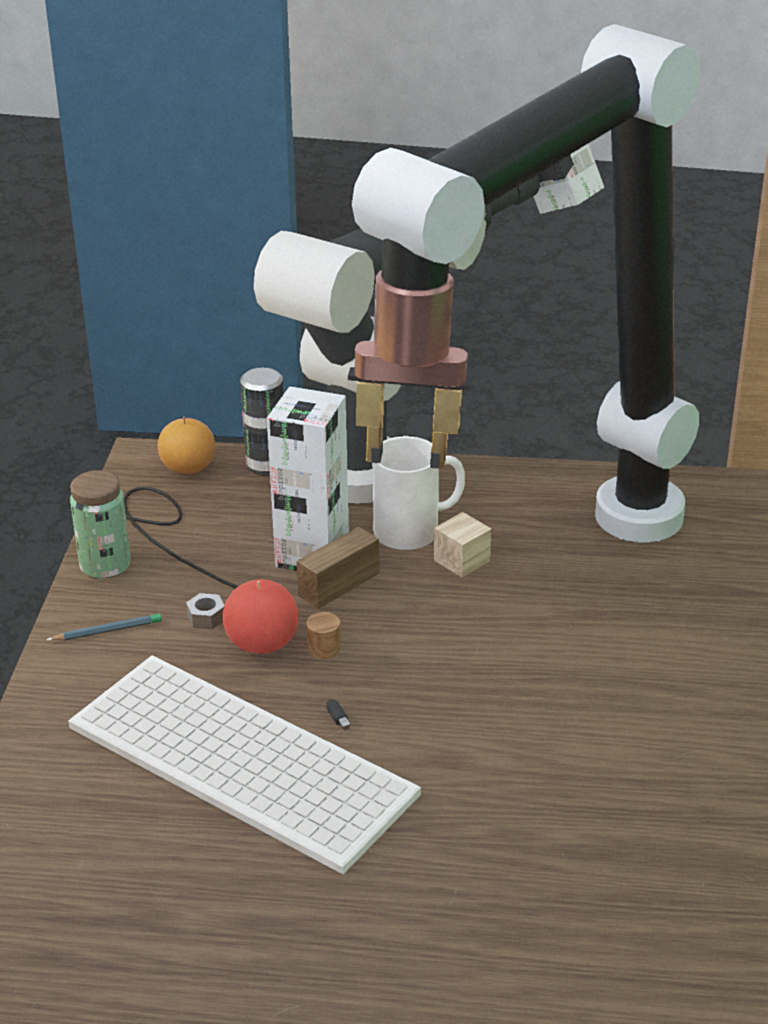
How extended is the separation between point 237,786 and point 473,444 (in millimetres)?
2317

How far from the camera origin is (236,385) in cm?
386.3

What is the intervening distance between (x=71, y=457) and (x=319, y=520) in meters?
2.06

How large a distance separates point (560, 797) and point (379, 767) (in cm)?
18.3

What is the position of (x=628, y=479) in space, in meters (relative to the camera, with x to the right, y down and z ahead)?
(0.292, -0.039, 2.005)

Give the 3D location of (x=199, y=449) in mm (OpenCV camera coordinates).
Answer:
(-233, -79, 2120)

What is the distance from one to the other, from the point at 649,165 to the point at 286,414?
1.575 feet

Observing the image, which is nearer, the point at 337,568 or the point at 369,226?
the point at 369,226

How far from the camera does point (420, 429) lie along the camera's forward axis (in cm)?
397.0

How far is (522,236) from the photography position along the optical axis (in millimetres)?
4826

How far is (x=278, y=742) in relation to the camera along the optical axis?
1.72 m

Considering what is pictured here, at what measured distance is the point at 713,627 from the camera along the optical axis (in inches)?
74.44

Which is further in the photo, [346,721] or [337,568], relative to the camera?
[337,568]

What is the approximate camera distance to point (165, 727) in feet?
5.70

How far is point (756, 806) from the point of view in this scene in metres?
1.66

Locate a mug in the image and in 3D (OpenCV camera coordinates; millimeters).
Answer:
(409, 493), at (30, -22, 1972)

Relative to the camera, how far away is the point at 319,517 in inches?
75.89

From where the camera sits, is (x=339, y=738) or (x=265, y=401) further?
(x=265, y=401)

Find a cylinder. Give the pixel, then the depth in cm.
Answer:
[323, 635], 183.3 cm
